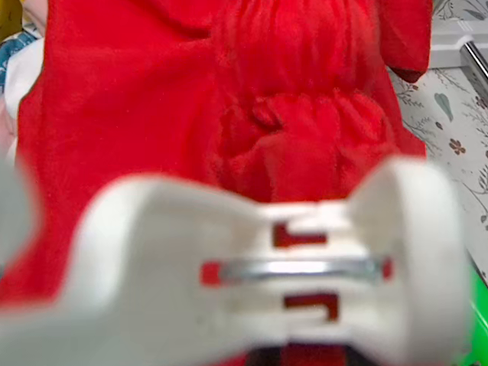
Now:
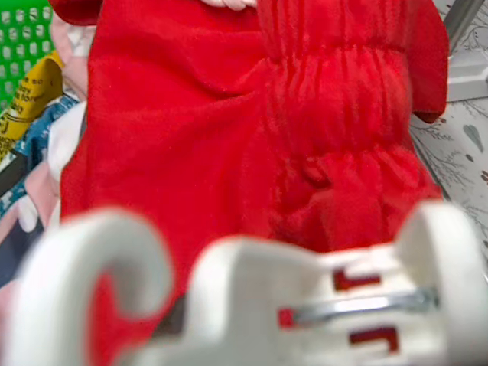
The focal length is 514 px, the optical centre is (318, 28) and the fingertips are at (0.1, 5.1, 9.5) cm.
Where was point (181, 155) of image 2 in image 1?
[145, 96]
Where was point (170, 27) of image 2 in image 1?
out of view
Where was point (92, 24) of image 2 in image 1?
out of view
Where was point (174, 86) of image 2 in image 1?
[140, 21]
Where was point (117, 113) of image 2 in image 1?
[76, 48]
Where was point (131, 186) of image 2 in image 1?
[88, 127]
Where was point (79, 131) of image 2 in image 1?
[38, 68]
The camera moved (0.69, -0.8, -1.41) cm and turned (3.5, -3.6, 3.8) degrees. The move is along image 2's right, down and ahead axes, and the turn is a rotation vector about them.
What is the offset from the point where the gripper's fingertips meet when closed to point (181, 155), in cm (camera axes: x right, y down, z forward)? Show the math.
Match in image 1: (145, 96)
Lens distortion: small, but non-square pixels can throw off triangulation
Estimated depth ≈ 15.2 cm
Right of the camera ≈ -4.0 cm
Down from the camera ≈ 3.5 cm
From the fingertips = (right, down, depth) − fingertips = (-4.0, 3.5, 15.2) − (0.1, 5.1, 9.5) = (-4.1, -1.6, 5.7) cm
If I closed now, would that point be between the fingertips? no
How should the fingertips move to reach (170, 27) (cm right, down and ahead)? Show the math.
Match in image 1: out of view, so can't triangulate
Estimated depth ≈ 18.1 cm
Right of the camera = (x − centre x) × depth / focal length = (170 − 318) × 18.1 / 514 = -5.2 cm
Down from the camera = (y − centre y) × depth / focal length = (27 − 28) × 18.1 / 514 = 0.0 cm
From the fingertips = (right, down, depth) − fingertips = (-5.2, 0.0, 18.1) − (0.1, 5.1, 9.5) = (-5.3, -5.1, 8.6) cm
If I closed now, would that point be between the fingertips? no
